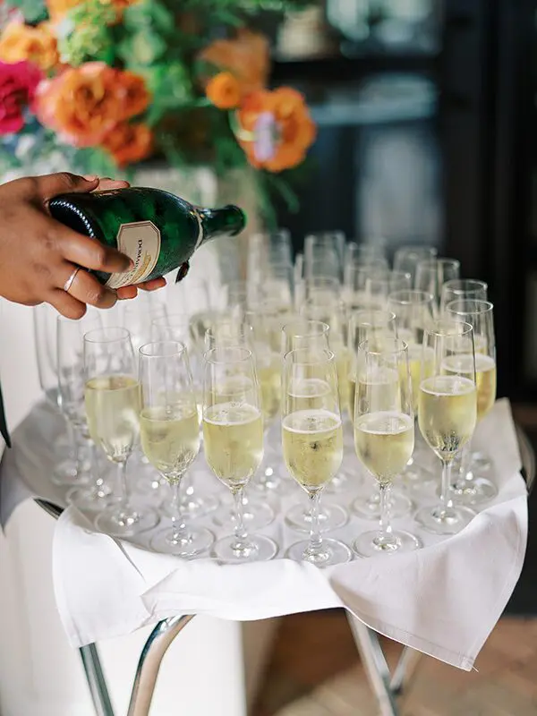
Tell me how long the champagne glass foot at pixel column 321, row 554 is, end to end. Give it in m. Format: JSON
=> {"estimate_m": 0.07}
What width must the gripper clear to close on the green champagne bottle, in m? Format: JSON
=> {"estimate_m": 0.10}
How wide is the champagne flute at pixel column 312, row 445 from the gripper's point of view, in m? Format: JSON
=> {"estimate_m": 0.06}
